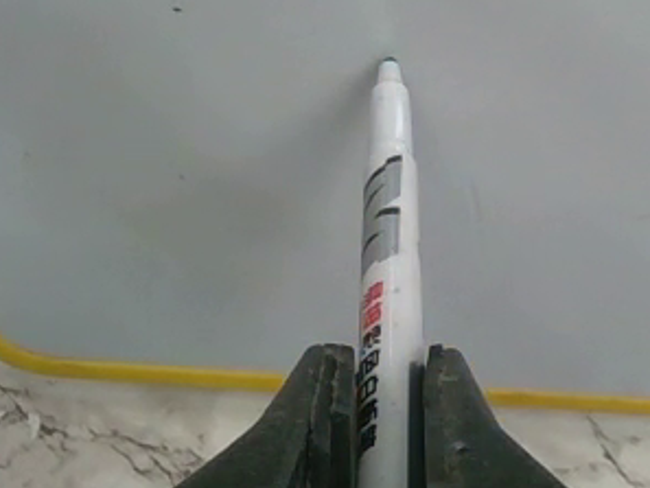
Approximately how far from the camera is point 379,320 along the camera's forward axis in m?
0.14

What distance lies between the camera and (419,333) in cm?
14.5

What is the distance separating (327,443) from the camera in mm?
104

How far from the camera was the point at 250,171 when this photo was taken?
8.68 inches

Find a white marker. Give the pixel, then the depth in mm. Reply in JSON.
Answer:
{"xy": [388, 222], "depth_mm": 160}

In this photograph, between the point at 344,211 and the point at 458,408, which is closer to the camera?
the point at 458,408

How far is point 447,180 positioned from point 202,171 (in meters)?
0.06

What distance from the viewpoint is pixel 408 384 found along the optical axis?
13.6cm

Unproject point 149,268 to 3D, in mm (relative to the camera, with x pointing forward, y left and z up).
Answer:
(237, 42, -6)

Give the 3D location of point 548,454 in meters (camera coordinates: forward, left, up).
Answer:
(0.287, -0.069, -0.065)

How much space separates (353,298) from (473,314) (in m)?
0.03

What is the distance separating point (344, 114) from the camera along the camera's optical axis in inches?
8.30

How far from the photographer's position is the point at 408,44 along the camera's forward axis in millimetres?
199

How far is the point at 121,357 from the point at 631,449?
6.21 inches

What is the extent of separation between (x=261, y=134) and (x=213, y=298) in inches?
1.97

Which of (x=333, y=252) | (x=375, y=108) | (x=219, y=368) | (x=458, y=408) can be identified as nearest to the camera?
(x=458, y=408)

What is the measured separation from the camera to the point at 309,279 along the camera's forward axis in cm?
24.0
